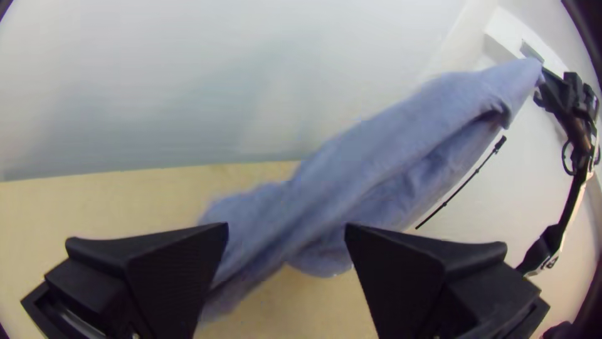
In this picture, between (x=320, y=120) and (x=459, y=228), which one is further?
(x=459, y=228)

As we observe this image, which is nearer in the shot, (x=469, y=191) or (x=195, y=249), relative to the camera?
(x=195, y=249)

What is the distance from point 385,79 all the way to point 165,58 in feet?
2.59

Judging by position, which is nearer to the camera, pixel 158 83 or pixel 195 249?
pixel 195 249

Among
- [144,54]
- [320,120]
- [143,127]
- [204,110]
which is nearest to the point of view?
[144,54]

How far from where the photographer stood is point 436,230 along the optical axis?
59.90 inches

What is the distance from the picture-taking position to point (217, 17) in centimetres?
32.7

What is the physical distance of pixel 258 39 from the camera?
1.347ft

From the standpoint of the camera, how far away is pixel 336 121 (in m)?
0.82

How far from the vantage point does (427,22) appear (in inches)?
23.12

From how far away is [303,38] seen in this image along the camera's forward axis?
0.46 metres

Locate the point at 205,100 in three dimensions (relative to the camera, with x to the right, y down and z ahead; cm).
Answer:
(-18.9, -17.2, 46.7)

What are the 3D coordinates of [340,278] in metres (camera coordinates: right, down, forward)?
(0.113, 0.217, 0.402)

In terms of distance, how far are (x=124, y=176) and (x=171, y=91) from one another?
0.20 metres

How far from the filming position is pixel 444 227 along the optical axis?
4.773 feet

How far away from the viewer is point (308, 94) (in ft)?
2.07

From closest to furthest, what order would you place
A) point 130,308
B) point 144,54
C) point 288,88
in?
point 130,308 → point 144,54 → point 288,88

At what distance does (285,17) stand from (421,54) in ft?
2.45

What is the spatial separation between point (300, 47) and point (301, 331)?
0.61 m

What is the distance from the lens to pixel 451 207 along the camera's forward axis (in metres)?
1.38

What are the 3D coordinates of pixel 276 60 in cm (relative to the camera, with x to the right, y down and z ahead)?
(-2.2, -27.8, 48.2)

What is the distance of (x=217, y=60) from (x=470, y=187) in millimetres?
1817

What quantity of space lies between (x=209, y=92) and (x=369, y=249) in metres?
0.48
